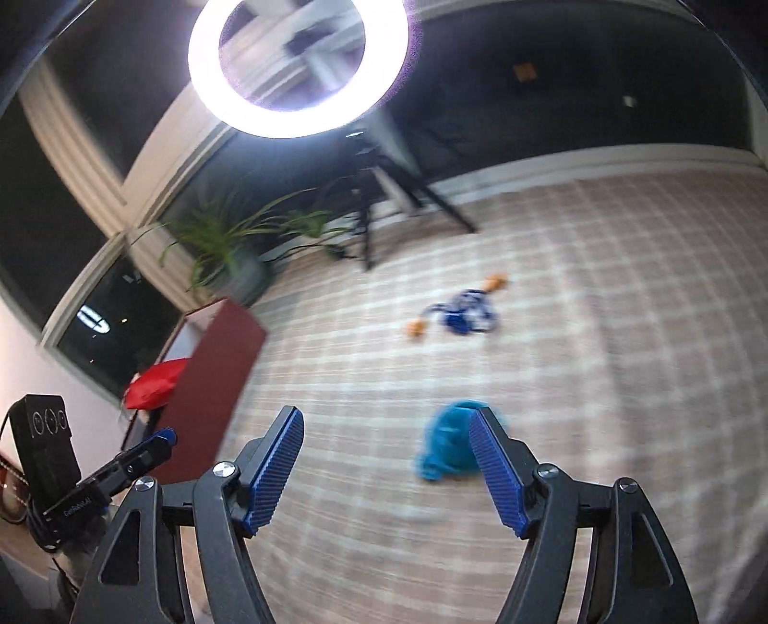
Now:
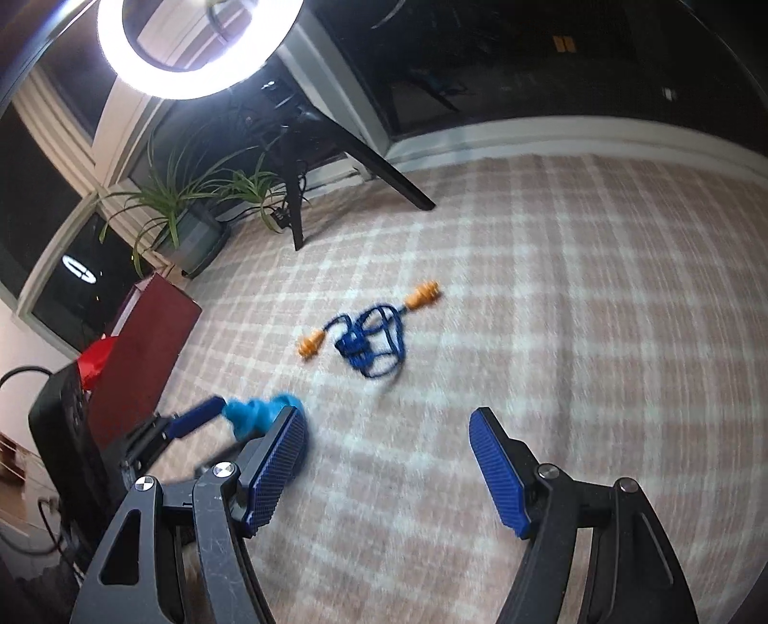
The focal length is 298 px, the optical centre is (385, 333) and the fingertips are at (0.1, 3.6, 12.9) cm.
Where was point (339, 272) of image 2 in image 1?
[418, 281]
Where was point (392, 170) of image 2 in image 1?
[440, 201]
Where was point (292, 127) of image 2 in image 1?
[377, 168]
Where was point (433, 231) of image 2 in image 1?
[484, 245]
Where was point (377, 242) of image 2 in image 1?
[442, 258]
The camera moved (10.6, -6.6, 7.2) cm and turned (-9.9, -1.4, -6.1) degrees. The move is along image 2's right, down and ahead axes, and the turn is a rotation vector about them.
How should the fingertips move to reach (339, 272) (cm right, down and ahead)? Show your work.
Same point in image 1: (418, 281)
Lens distortion: small
With the camera's turn undone = (418, 281) rotated by (9.9, 1.4, 6.1) degrees = (436, 230)
Disparity in x = 436 - 339 = 97 px
Pixels from centre = 436 - 385 = 51 px
Depth = (focal length · move right - pixels from centre · move ahead) / disparity = (298 · 10.6 - 51 · 7.2) / 97 = (3158.8 - 367.2) / 97 = 2791.6 / 97 = 28.8 cm
Right of the camera = (x - centre x) · depth / focal length = (339 - 385) · 28.8 / 298 = -4.4 cm
Down from the camera = (y - centre y) · depth / focal length = (272 - 333) · 28.8 / 298 = -5.9 cm
From the fingertips = (right, down, depth) - fingertips = (-4.4, -5.9, 28.8) - (0.1, 3.6, 12.9) = (-4.5, -9.5, 15.9) cm
Between the fingers? no
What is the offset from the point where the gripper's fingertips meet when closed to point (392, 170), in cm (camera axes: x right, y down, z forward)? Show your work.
Same point in image 1: (440, 201)
Lens distortion: too large to triangulate
Estimated depth ≈ 25.2 cm
Right of the camera ≈ 0.7 cm
Down from the camera ≈ -15.5 cm
From the fingertips = (right, down, depth) - fingertips = (0.7, -15.5, 25.2) - (0.1, 3.6, 12.9) = (0.6, -19.1, 12.3) cm
Between the fingers? no
